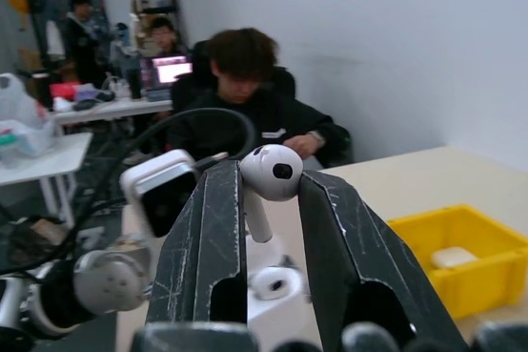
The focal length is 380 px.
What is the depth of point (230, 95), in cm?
126.4
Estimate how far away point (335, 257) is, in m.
0.068
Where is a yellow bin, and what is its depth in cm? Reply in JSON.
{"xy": [488, 283], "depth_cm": 38.5}
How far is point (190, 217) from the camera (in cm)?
7.2
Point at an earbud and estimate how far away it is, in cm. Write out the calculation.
Position in the image: (272, 169)
Endpoints: (271, 145), (271, 200)
Span in pixels = 200 − 145 = 55 px
Real span ≈ 1.5 cm
Distance = focal length × real span / span in pixels = 380 × 1.5 / 55 = 10.4 cm
